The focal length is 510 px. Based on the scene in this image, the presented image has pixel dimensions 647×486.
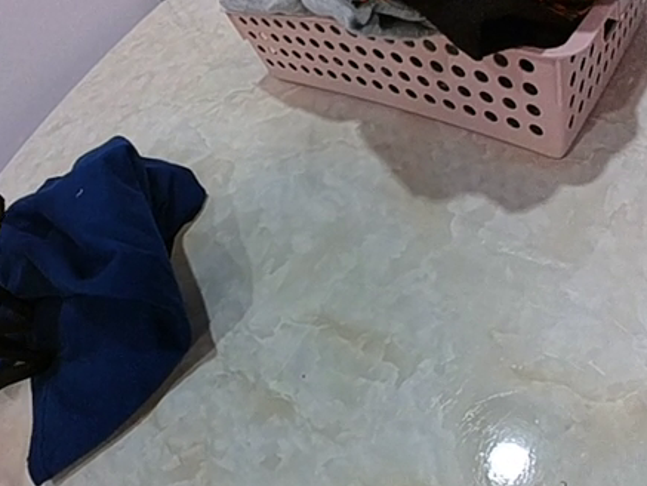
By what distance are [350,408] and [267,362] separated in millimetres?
57

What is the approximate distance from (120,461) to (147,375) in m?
0.057

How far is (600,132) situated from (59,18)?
2.421 feet

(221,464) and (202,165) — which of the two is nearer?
(221,464)

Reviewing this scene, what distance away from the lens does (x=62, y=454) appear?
0.870 ft

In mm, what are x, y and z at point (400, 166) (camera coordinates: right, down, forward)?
(49, -48, 315)

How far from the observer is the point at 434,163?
306 mm

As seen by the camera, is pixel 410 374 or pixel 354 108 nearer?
pixel 410 374

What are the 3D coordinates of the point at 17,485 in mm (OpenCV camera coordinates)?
(-218, 168, 282)

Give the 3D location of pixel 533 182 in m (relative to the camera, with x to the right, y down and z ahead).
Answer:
(0.120, -0.035, 0.270)

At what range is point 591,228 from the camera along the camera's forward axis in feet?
0.786

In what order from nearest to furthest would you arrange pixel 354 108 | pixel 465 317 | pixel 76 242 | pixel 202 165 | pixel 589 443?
1. pixel 589 443
2. pixel 465 317
3. pixel 76 242
4. pixel 354 108
5. pixel 202 165

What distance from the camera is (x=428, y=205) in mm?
290

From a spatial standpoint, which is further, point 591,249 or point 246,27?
point 246,27

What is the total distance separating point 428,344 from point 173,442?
0.150 metres

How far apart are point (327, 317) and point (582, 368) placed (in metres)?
0.135

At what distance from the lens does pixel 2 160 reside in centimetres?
64.0

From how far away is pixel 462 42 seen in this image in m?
0.203

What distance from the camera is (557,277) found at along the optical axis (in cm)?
23.2

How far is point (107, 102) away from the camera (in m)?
0.566

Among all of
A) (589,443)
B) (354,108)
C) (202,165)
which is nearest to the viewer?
(589,443)

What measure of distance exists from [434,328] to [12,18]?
0.717 meters

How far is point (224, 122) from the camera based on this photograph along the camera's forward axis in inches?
16.80
